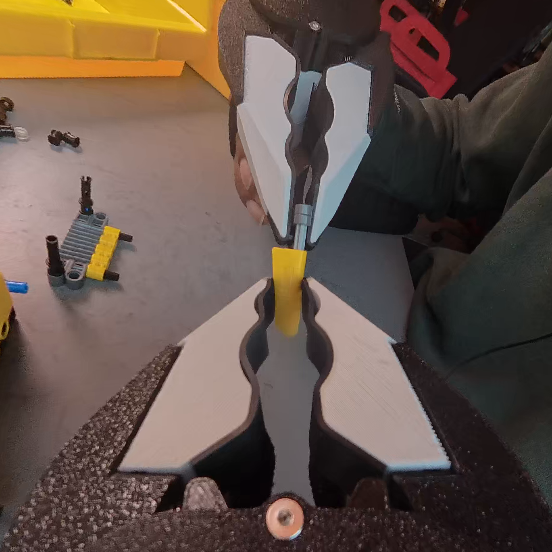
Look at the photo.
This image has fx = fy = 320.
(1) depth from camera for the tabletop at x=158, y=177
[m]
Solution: Along the camera's viewing axis, the tabletop at x=158, y=177 is 0.267 meters out.
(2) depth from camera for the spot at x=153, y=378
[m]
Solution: Along the camera's viewing axis, the spot at x=153, y=378 is 0.082 meters out.
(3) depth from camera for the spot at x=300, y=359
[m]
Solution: Along the camera's viewing axis, the spot at x=300, y=359 is 0.209 meters out.
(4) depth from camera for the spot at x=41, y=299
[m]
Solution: Along the camera's viewing axis, the spot at x=41, y=299 is 0.171 meters out.
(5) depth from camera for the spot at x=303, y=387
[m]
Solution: Along the camera's viewing axis, the spot at x=303, y=387 is 0.195 meters out.
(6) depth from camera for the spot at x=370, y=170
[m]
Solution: Along the camera's viewing axis, the spot at x=370, y=170 is 0.316 meters out.
